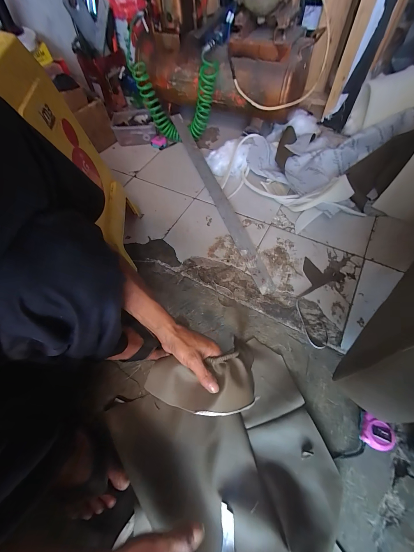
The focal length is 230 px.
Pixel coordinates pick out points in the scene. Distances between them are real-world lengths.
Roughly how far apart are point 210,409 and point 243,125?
1.04m

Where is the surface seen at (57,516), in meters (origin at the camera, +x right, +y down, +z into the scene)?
(-0.269, 0.433, 0.405)

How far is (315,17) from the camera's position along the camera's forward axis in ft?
3.33

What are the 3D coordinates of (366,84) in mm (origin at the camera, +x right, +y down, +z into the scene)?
(584, -703, 830)

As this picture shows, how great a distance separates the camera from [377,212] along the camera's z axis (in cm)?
74.5

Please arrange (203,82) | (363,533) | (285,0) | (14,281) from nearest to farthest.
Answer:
1. (14,281)
2. (363,533)
3. (285,0)
4. (203,82)

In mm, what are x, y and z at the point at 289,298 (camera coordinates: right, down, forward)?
(232, 63, 636)

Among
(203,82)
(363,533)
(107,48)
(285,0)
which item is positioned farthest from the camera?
(107,48)

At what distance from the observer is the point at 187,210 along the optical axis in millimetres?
820

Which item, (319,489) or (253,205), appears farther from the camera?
(253,205)

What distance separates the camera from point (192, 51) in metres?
0.79

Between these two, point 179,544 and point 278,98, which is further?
point 278,98

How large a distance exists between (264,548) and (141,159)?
1.24 m

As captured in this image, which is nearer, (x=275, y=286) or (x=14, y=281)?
(x=14, y=281)

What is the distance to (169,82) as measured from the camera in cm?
87.4

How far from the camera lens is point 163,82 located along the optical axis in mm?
882

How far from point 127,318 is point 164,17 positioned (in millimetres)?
1017

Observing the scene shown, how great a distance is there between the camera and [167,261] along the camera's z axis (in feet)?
2.35

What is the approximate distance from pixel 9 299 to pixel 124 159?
104.4cm

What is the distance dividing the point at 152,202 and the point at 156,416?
2.276ft

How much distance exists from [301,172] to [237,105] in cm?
35.8

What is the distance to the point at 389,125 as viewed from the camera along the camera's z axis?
842mm

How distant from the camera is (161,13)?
0.78m
